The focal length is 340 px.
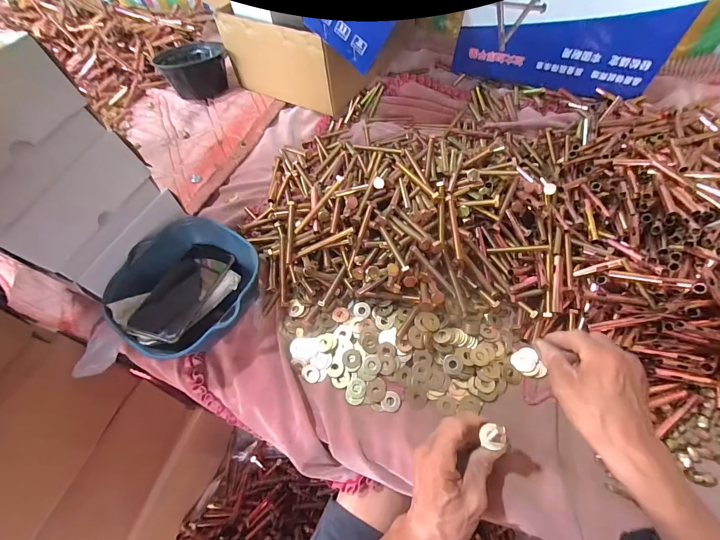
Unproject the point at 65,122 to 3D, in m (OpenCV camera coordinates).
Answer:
(-0.323, -0.162, 0.369)

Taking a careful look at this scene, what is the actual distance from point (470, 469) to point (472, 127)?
61.8 centimetres

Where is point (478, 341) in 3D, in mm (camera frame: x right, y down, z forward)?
(159, 96, 449)

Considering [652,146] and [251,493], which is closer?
[652,146]

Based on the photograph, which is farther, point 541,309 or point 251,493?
point 251,493

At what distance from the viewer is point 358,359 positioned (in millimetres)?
449

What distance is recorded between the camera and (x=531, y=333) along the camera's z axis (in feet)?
1.480

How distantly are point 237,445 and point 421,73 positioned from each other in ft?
3.241

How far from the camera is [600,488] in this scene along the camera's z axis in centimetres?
36.9

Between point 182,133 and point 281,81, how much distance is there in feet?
0.801

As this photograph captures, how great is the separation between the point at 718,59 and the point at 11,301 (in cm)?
139.0

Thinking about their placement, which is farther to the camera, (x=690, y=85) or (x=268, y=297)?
(x=690, y=85)

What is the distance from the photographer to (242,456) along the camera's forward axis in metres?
0.787

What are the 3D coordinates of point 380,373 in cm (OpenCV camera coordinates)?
(2.7, 13.7, 44.2)

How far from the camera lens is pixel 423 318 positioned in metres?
0.450

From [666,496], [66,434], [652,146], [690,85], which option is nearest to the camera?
[666,496]

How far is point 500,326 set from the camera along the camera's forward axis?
468 mm

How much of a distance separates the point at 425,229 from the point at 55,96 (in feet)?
1.483

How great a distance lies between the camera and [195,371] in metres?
0.456

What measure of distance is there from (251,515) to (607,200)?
2.883 ft

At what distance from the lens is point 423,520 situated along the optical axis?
0.333m

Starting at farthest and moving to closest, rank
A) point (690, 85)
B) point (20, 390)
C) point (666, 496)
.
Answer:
point (690, 85)
point (20, 390)
point (666, 496)

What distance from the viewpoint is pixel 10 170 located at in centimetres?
33.2
